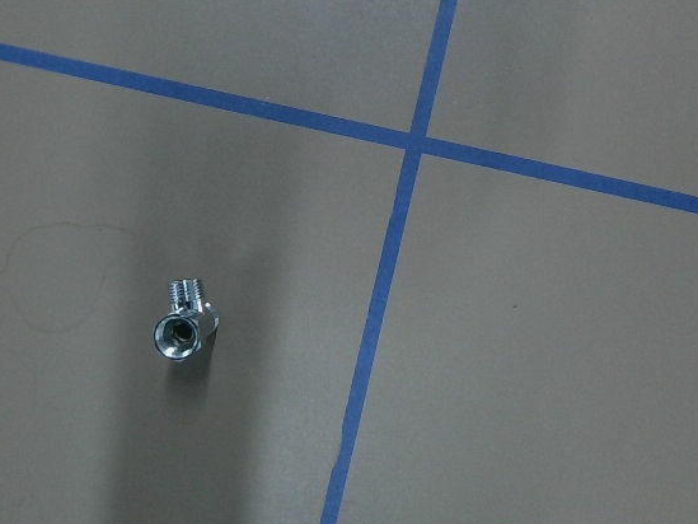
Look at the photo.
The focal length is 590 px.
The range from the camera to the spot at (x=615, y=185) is thirty-six centimetres.
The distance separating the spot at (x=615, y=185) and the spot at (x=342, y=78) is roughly eighteen centimetres.
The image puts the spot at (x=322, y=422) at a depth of thirty-seven centimetres.
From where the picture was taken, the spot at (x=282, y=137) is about thirty-five centimetres away.
